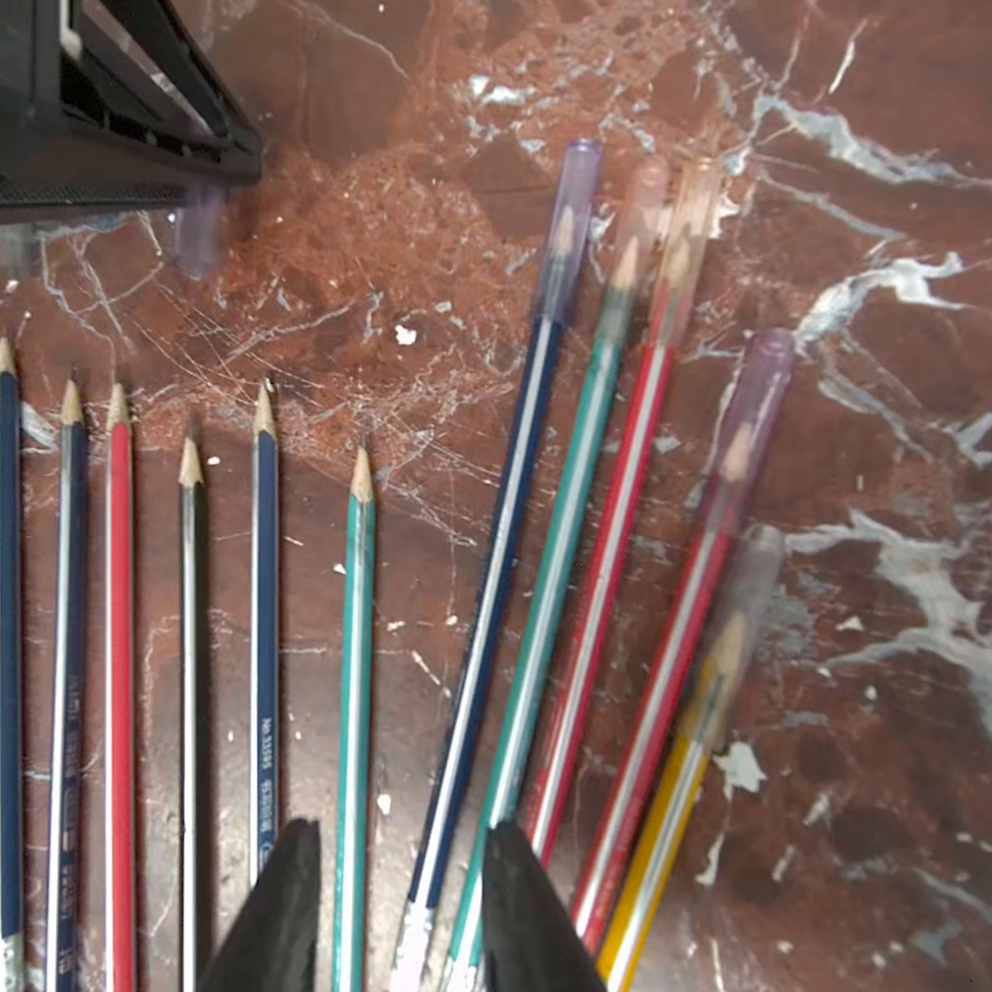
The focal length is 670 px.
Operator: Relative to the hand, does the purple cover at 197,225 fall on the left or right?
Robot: Left
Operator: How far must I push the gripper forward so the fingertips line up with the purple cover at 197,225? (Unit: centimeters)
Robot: Approx. 14.8 cm
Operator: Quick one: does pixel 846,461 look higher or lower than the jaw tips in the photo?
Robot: Higher
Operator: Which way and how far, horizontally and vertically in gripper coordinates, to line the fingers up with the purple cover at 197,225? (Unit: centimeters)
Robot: 6.2 cm left / 6.0 cm up
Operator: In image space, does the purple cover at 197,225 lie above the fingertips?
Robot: Yes
